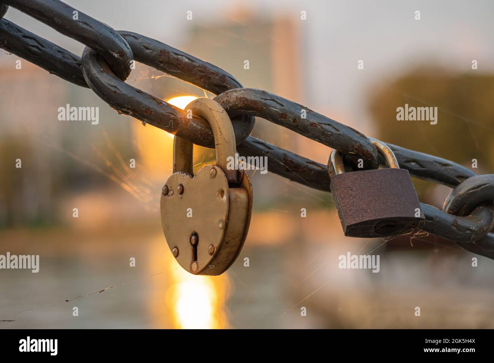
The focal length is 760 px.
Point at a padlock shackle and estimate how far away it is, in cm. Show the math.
Pixel: (220, 139)
Edge pixels: (192, 175), (215, 100)
Size in pixels = √((215 − 192)² + (175 − 100)²) = 78 px
Real size ≈ 4.3 cm
Depth = focal length × real size ÷ size in pixels = 760 × 4.3 ÷ 78 = 41.9 cm
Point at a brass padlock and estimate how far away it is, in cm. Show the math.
Pixel: (206, 200)
Edge pixels: (203, 273), (211, 100)
Size in pixels = √((211 − 203)² + (273 − 100)²) = 173 px
Real size ≈ 9.3 cm
Depth = focal length × real size ÷ size in pixels = 760 × 9.3 ÷ 173 = 40.9 cm
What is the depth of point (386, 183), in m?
0.446
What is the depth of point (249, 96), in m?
0.426
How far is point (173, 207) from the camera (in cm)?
43.1
